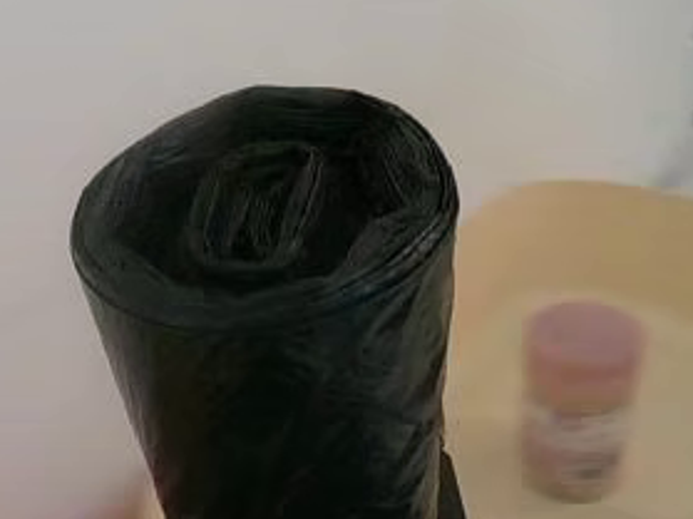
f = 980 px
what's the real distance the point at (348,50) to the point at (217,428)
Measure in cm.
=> 32.6
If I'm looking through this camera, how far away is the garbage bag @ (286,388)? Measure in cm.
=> 11.0
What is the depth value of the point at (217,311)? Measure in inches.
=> 4.1
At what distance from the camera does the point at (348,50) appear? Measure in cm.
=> 42.4
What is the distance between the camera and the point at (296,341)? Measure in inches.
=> 4.1
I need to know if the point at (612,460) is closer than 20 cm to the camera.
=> nope
